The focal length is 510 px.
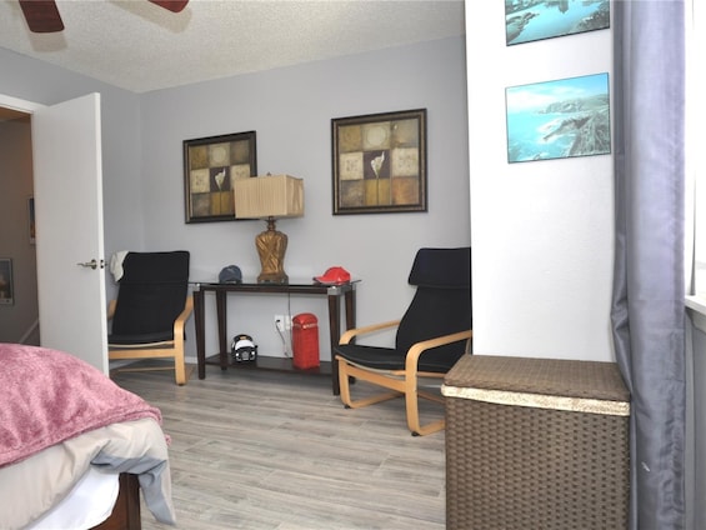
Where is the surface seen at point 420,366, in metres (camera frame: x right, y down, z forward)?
(0.37, 0.56, 2.81)

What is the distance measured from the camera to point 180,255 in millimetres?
4245

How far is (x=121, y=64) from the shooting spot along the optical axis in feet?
13.1

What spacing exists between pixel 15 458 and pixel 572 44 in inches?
77.9

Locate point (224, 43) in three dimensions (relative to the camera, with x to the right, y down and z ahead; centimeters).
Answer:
(-92, -158, 361)

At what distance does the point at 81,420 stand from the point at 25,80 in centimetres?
344

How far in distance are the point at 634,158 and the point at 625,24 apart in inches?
14.4

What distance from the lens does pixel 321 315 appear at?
4011 millimetres

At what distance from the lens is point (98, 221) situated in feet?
11.5

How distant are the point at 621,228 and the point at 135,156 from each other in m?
4.29

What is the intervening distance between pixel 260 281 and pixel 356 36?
1.87 m

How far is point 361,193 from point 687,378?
2711 mm

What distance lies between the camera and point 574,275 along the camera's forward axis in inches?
67.2

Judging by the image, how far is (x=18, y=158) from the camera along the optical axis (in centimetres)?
520

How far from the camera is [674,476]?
50.7 inches

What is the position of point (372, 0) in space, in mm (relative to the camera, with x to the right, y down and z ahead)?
(118, -1576, 3053)

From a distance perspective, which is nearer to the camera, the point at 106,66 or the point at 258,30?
the point at 258,30

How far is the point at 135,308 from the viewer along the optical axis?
13.6ft

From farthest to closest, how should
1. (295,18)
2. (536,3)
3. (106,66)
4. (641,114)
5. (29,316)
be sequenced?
1. (29,316)
2. (106,66)
3. (295,18)
4. (536,3)
5. (641,114)

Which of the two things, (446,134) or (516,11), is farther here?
(446,134)

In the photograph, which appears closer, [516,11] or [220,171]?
[516,11]

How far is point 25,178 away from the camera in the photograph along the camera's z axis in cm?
515

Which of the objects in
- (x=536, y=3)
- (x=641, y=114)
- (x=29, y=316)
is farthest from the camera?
(x=29, y=316)
